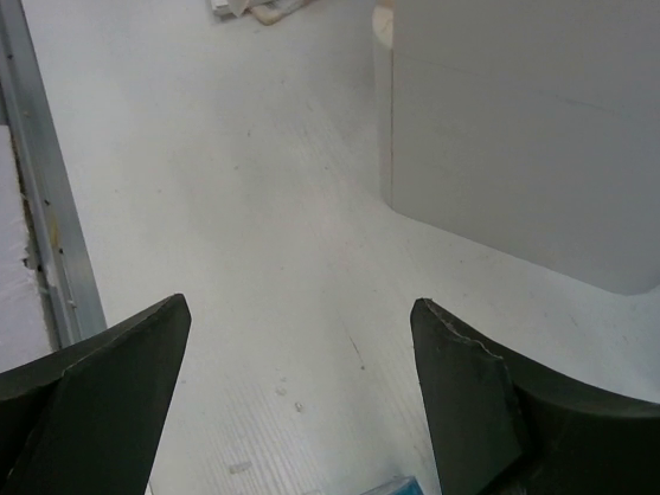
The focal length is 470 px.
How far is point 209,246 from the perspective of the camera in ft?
1.14

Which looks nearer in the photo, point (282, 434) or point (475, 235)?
point (282, 434)

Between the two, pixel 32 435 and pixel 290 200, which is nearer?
pixel 32 435

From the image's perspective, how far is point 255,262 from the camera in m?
0.34

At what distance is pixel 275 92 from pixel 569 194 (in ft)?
0.83

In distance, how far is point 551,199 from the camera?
0.796 feet

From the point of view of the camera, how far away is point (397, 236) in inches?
13.03

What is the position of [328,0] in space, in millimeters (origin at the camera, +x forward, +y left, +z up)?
(429, 1, 227)

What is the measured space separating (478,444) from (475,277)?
23.3 centimetres

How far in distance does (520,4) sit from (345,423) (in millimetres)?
237

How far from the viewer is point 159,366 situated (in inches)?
4.78

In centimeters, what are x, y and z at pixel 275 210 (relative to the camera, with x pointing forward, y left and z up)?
(35.1, 4.1, 2.8)

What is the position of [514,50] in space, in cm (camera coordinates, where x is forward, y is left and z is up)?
(17.7, -7.0, 7.4)

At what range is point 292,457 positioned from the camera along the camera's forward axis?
28.2cm

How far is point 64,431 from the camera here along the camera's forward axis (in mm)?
75

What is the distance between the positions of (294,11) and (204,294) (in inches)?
10.85

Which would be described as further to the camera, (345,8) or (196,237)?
(345,8)

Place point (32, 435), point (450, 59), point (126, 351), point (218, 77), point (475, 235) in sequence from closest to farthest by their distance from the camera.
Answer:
point (32, 435), point (126, 351), point (450, 59), point (475, 235), point (218, 77)

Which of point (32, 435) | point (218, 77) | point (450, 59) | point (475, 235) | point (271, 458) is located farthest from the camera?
point (218, 77)

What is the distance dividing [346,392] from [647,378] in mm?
180

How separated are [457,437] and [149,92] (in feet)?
1.33

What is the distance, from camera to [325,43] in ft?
1.34

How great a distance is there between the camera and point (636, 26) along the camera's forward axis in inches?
5.89
